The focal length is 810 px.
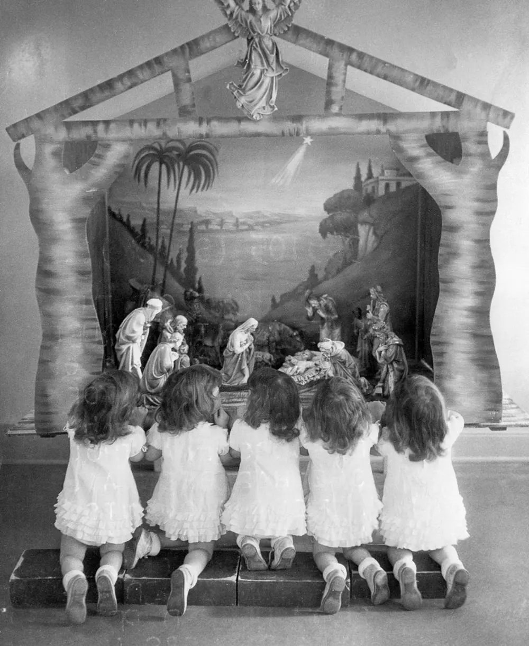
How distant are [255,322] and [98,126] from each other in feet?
5.92

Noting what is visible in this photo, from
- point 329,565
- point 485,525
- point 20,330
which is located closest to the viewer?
point 329,565

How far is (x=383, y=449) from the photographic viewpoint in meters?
4.09

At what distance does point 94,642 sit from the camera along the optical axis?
144 inches

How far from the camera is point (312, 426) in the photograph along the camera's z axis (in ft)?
13.1

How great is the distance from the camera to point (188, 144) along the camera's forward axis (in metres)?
6.07

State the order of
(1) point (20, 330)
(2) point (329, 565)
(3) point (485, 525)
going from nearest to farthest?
(2) point (329, 565), (3) point (485, 525), (1) point (20, 330)

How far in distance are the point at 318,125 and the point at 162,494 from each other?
8.77 feet

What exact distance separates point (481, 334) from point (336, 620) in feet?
8.35

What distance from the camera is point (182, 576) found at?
379 cm

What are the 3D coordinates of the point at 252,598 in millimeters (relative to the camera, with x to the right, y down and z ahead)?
(-61, 1352, 3949)

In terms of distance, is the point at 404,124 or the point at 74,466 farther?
the point at 404,124

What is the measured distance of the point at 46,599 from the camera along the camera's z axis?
3.96 m

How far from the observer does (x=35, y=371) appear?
6020 millimetres

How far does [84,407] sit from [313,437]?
45.1 inches

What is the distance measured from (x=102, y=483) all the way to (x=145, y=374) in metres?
2.00

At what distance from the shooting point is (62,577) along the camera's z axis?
395 cm

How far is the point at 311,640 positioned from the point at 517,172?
3552 mm

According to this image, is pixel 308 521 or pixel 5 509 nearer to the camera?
pixel 308 521

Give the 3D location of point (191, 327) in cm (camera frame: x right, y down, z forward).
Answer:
(-57, 4, 629)

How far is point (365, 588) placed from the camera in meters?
3.98

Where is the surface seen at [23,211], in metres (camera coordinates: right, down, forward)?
(-1.74, -0.81, 5.80)
